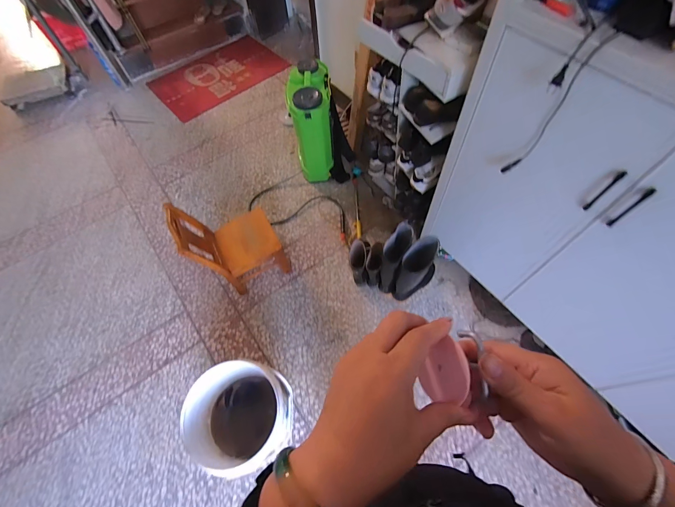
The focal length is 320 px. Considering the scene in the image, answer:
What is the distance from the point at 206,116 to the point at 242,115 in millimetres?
223

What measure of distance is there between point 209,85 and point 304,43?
2.360ft

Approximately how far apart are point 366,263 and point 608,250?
2.399 ft

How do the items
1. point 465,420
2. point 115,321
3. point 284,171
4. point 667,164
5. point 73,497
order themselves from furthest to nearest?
point 284,171, point 115,321, point 73,497, point 667,164, point 465,420

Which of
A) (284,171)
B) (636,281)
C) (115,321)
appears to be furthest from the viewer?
(284,171)

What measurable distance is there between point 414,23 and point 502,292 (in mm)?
949

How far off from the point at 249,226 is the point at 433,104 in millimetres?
835

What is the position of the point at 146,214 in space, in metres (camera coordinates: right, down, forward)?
(-1.007, -0.203, 1.661)

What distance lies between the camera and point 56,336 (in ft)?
4.536

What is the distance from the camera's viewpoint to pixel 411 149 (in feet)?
3.874

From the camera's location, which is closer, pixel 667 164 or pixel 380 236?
pixel 667 164

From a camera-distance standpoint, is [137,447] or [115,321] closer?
[137,447]

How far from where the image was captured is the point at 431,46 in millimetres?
866

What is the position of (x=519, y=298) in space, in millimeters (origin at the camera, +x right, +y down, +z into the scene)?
(659, 161, 1145)

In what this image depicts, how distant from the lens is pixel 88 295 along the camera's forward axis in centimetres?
145.2

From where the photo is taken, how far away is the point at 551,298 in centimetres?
104.6

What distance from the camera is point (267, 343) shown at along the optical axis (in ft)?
4.316

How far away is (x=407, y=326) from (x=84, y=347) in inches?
65.23

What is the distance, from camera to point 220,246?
1329 millimetres

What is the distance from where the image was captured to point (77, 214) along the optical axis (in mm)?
1679

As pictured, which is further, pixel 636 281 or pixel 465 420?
pixel 636 281

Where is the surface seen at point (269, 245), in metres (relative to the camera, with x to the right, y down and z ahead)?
(-0.285, -0.035, 1.323)

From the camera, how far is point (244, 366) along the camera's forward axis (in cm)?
98.8
